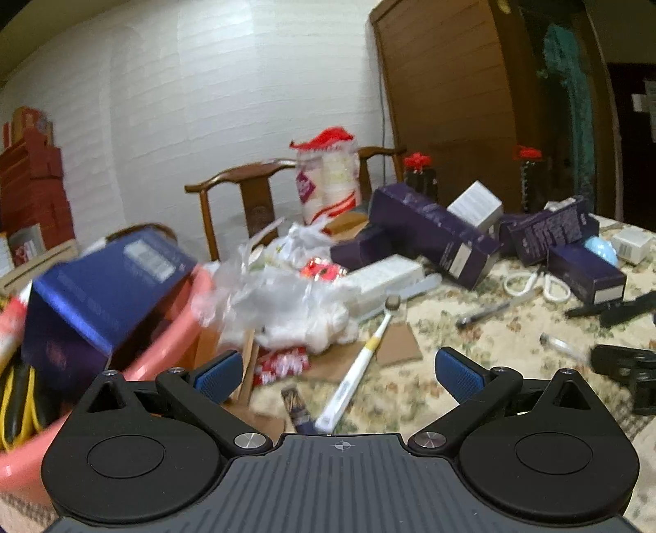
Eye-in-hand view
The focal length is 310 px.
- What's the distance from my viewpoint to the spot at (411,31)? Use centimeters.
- 101.3 centimeters.
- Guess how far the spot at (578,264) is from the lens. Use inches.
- 11.3 inches.
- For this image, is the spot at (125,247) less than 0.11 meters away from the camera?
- No.
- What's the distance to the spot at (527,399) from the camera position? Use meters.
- 0.080 meters.
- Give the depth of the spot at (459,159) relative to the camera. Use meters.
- 1.074 meters.
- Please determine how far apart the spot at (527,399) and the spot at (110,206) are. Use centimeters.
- 167.8 centimeters.
